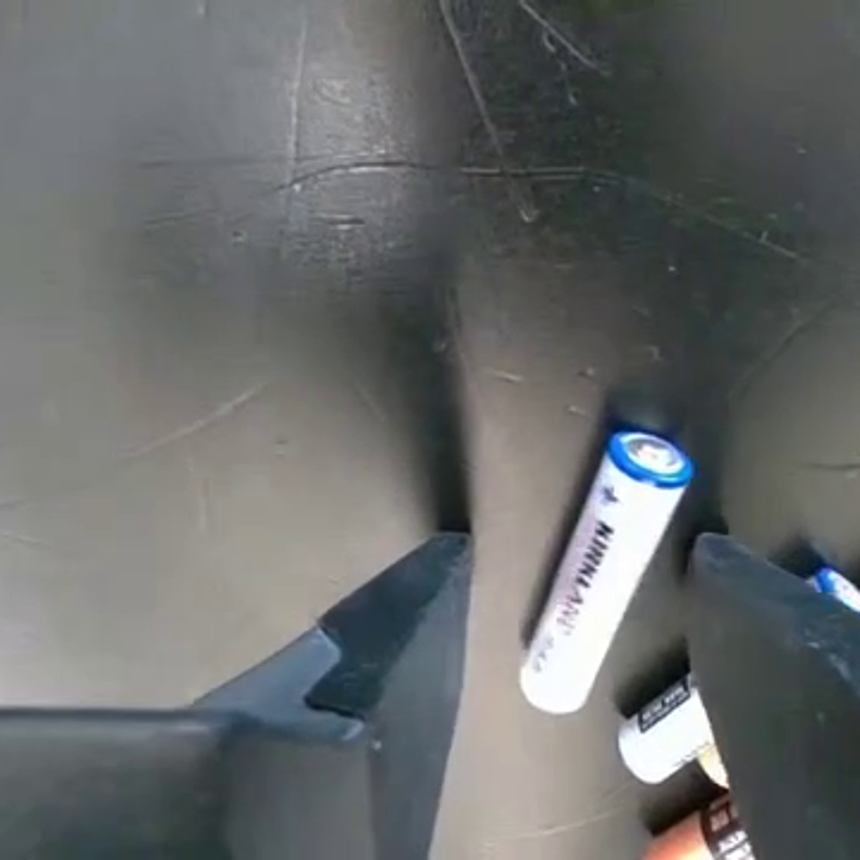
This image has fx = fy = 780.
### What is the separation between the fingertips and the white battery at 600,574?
0.8 cm

